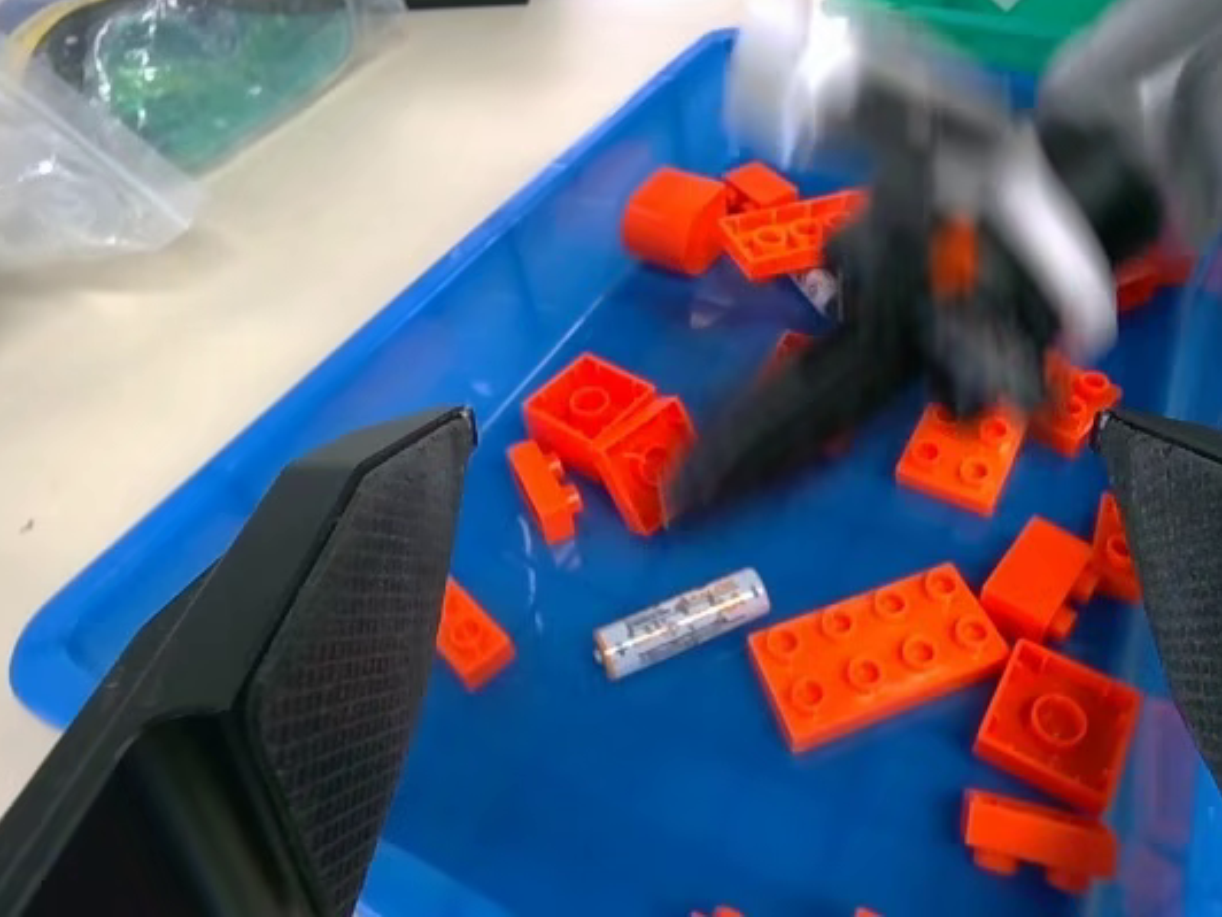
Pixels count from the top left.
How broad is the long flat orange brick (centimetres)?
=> 3.0 cm
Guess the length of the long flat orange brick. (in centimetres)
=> 5.7 cm
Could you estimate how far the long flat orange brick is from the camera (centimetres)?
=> 22.3 cm
